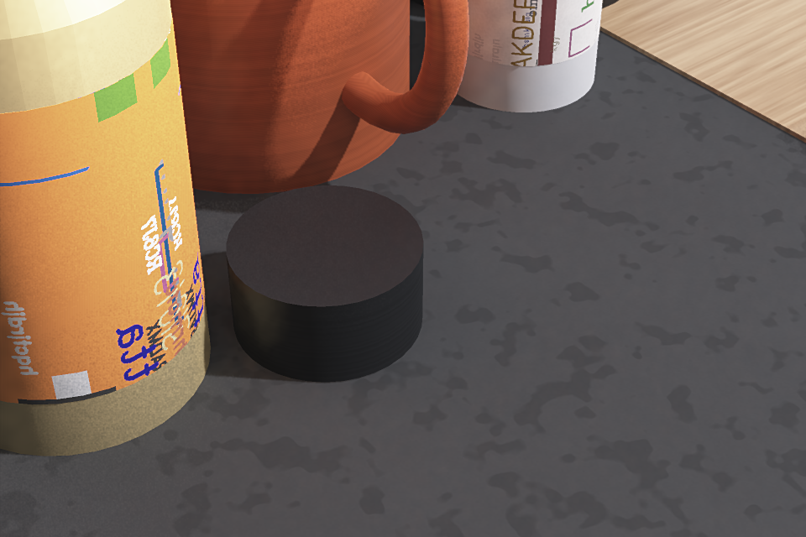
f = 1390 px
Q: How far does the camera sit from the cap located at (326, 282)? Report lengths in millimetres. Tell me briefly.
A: 297 millimeters, roughly.
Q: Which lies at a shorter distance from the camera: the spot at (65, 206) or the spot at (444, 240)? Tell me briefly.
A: The spot at (65, 206), it seems.
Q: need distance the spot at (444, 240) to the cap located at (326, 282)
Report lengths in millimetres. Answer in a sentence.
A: The distance is about 55 millimeters.
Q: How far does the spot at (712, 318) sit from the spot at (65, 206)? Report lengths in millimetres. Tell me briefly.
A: ~152 millimeters
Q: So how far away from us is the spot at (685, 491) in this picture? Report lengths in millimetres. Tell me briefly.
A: Maybe 280 millimeters.
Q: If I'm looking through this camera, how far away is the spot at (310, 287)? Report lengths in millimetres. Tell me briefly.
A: 295 millimeters or so.
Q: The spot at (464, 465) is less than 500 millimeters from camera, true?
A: yes
